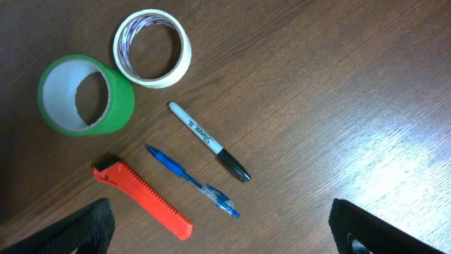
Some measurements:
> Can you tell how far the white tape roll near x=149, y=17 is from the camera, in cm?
Looks like 27.6 cm.
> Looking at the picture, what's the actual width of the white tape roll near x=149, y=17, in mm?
My estimate is 94 mm.
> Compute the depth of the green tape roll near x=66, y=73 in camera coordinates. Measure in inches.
Roughly 10.6 in.
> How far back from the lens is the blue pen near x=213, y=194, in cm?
The camera is 28.6 cm from the blue pen near x=213, y=194.
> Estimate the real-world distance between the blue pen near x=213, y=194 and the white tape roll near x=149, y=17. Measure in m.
Best guess: 0.231 m.
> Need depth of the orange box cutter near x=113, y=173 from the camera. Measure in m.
The orange box cutter near x=113, y=173 sits about 0.283 m away.
